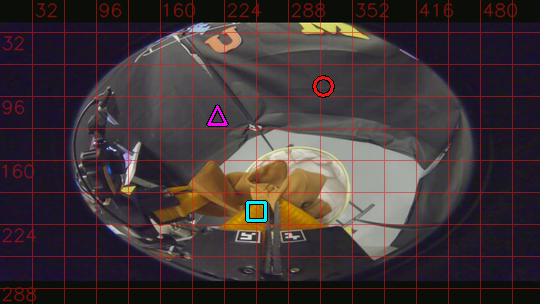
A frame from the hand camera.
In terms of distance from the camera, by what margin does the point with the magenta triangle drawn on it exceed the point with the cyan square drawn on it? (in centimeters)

Around 74.2 centimetres

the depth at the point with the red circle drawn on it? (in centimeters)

Around 55.5 centimetres

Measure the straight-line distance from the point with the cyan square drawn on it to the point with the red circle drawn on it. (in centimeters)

Around 77.8 centimetres

